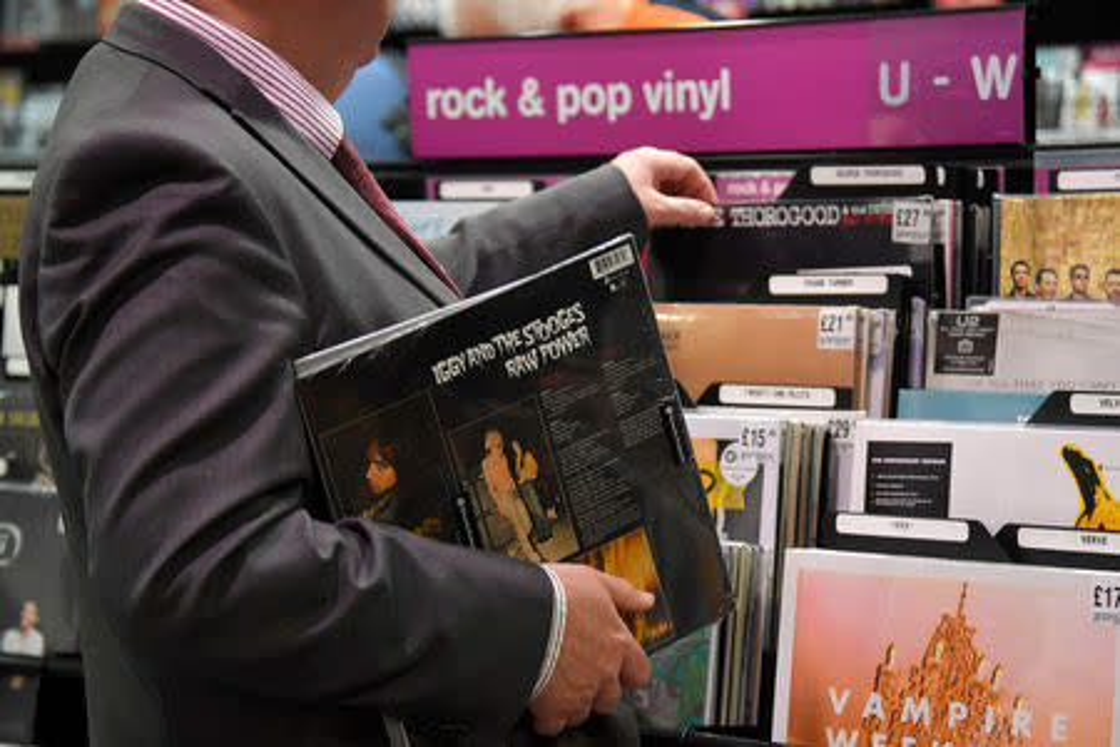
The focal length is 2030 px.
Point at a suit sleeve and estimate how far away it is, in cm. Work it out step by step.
Pixel: (240, 461)
Edges: (51, 183), (469, 725)
Size in the image = sqrt((469 - 51)^2 + (725 - 183)^2) = 684 px
True size: about 51.3 cm
Depth = focal length * true size / size in the image = 2030 * 51.3 / 684 = 152.2 cm
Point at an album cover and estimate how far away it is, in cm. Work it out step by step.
Pixel: (526, 432)
Edges: (307, 357), (710, 516)
Size in the image = sqrt((710 - 307)^2 + (516 - 357)^2) = 433 px
True size: about 36.3 cm
Depth = focal length * true size / size in the image = 2030 * 36.3 / 433 = 170.2 cm
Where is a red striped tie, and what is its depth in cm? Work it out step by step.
Pixel: (384, 205)
Edges: (339, 145), (461, 297)
Size in the image = sqrt((461 - 339)^2 + (297 - 145)^2) = 195 px
True size: about 17.0 cm
Depth = focal length * true size / size in the image = 2030 * 17.0 / 195 = 177.0 cm
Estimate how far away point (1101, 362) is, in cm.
200.0
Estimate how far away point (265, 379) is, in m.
1.536
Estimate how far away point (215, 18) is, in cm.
165.9
